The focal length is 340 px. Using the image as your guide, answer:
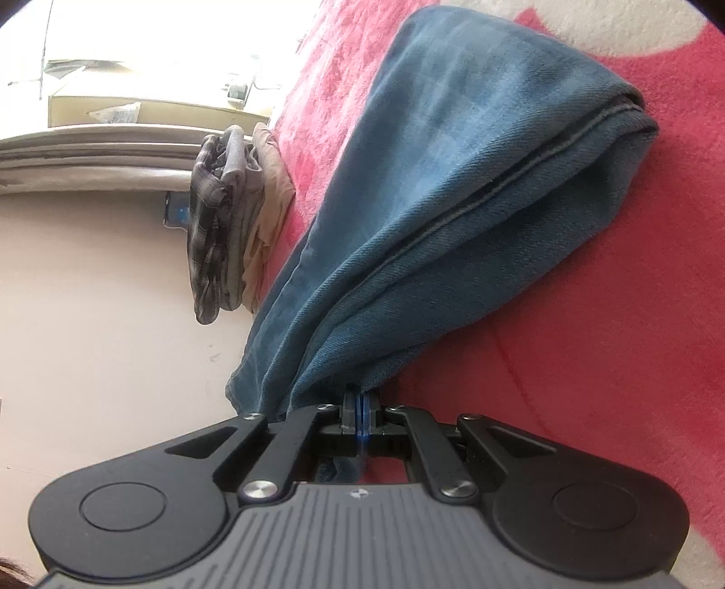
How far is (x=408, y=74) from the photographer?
14.9cm

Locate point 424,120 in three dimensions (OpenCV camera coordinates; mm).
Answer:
(30, -92, 142)

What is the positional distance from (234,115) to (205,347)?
1252 mm

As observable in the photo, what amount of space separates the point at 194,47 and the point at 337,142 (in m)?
2.35

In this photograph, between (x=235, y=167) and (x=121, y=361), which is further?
(x=121, y=361)

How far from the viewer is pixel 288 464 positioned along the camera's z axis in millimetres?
65

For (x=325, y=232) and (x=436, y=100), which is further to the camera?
(x=325, y=232)

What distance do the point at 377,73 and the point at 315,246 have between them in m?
0.14

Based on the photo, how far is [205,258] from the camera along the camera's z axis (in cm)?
41.9

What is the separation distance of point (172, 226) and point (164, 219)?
0.169 ft

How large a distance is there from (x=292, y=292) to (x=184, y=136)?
145.4 centimetres

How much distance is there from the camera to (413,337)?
0.400ft

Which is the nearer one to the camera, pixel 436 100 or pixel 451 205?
pixel 451 205

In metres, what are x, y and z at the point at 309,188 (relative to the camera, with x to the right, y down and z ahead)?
(-0.059, -0.138, 0.354)

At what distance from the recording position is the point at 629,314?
0.275 ft

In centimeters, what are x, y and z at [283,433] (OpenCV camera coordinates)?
(-2.0, 3.0, 7.9)

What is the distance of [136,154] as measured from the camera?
45.20 inches

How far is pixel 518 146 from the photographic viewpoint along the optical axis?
0.08m

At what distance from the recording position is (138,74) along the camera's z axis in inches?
54.25

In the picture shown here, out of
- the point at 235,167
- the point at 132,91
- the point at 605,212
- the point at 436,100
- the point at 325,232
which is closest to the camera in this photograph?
the point at 605,212

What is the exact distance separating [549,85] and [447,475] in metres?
0.12

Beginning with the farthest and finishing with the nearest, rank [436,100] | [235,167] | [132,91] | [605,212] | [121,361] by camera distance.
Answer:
[132,91]
[121,361]
[235,167]
[436,100]
[605,212]

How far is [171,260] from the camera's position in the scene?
1315 mm
